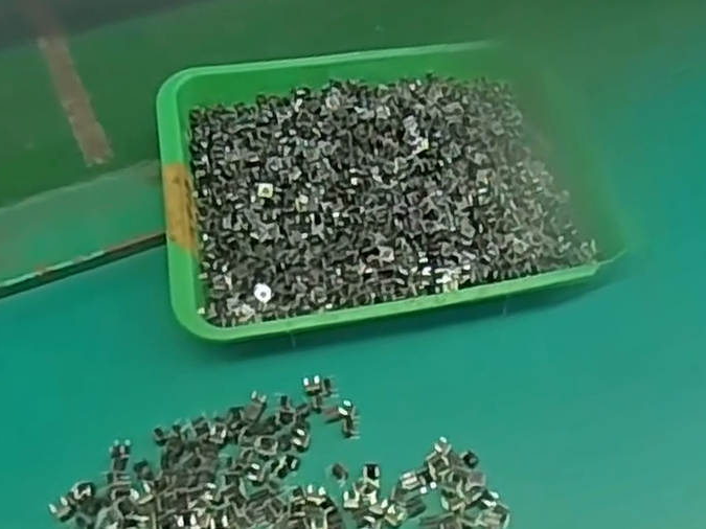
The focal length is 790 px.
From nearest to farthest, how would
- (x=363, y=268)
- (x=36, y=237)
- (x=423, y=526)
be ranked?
(x=423, y=526) → (x=363, y=268) → (x=36, y=237)

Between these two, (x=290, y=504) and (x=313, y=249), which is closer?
(x=290, y=504)

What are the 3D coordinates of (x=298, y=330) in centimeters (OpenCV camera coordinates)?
(-2.3, 2.9, 34.2)

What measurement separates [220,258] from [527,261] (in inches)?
5.65

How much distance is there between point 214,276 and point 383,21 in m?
0.83

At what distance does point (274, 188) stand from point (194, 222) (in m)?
0.04

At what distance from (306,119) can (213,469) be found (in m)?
0.18

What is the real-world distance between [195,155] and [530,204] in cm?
17.1

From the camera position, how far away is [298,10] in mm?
1117

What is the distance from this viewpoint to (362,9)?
112.4 centimetres

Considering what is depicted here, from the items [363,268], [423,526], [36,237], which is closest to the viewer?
[423,526]

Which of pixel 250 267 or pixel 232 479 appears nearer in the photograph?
pixel 232 479

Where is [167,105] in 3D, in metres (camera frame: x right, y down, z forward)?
(-0.095, -0.082, 0.410)

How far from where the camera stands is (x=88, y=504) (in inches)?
12.14

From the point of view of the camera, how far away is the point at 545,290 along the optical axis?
0.35 meters

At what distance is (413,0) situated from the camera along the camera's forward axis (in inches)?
44.53

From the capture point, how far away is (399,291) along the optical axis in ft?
1.16

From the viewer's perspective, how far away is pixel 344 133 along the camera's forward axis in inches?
15.85

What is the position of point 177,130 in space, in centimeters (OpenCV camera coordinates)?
(-8.7, -6.7, 39.9)

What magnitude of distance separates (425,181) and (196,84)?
0.14 meters

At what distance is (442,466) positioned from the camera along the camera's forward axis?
31.4 cm

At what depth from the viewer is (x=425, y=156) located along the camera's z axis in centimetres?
39.8

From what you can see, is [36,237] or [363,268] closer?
[363,268]
